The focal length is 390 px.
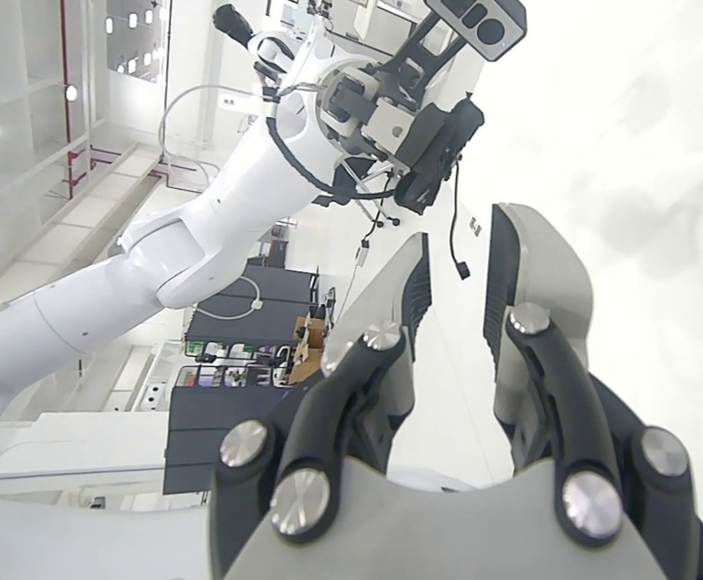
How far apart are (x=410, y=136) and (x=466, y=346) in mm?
1752

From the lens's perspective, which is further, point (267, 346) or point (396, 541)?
point (267, 346)

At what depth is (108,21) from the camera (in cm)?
631.2

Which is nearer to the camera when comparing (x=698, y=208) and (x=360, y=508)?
(x=360, y=508)

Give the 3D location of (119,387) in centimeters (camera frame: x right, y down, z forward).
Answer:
(-281.1, 114.8, 617.1)

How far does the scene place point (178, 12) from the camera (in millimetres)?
6181

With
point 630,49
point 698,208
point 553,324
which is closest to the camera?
point 553,324

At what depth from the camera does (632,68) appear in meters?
0.282

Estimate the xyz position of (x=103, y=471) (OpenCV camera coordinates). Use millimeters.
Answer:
(-2466, 1830, 5272)

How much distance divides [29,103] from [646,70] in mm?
7781

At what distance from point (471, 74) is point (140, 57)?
6437mm

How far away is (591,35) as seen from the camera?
33.5cm

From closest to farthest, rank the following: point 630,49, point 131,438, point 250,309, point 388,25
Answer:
point 630,49
point 388,25
point 250,309
point 131,438

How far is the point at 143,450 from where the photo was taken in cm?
541.8

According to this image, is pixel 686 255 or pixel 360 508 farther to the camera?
pixel 686 255

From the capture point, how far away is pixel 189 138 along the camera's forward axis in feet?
20.886

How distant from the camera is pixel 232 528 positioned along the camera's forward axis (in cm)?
7.7

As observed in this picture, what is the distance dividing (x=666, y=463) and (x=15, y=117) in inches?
305.99

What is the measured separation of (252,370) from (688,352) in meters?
5.127

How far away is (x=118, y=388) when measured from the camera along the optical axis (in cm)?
617.6

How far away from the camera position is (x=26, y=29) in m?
5.784

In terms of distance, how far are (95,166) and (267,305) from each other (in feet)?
14.234

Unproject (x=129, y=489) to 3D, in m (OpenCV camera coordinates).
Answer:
(-2.245, 2.081, 5.368)
